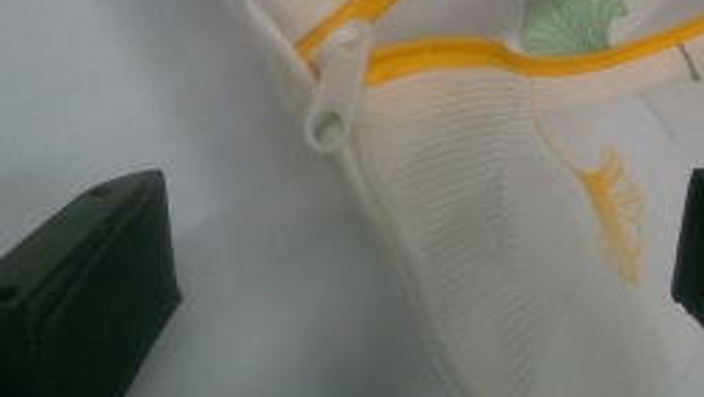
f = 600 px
1. How far off is the spot at pixel column 75, row 227 from whoever took this picture?
73 millimetres.
2. Say which is nearer to the lens: the spot at pixel column 636, row 155 or the spot at pixel column 9, row 48.
The spot at pixel column 9, row 48.
3. What is the distance between the camera and the spot at pixel column 271, row 246?
126 millimetres.
4. If I'm looking through this camera, how far away is the spot at pixel column 663, row 28?
200 millimetres.
